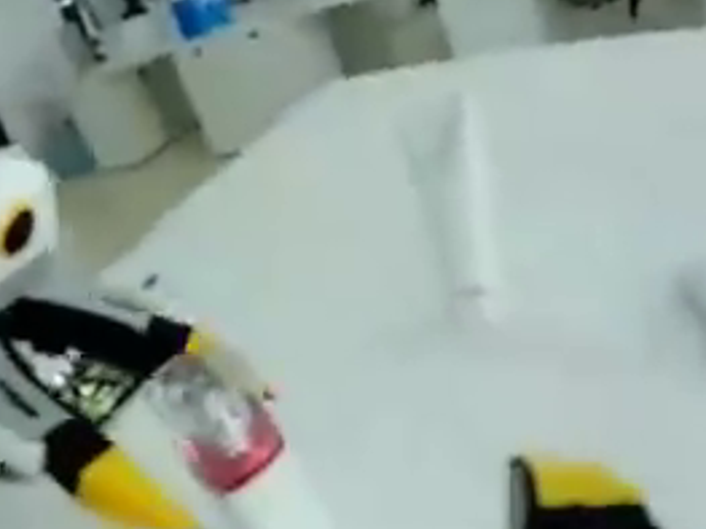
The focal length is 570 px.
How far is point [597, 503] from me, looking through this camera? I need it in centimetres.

Point [597, 503] sits about 8.8 centimetres away.

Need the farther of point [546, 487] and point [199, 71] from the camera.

Point [199, 71], it's more distant.

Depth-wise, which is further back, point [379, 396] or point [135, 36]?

Probably point [135, 36].

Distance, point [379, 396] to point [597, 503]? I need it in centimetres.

Roughly 31.5 centimetres in a straight line.

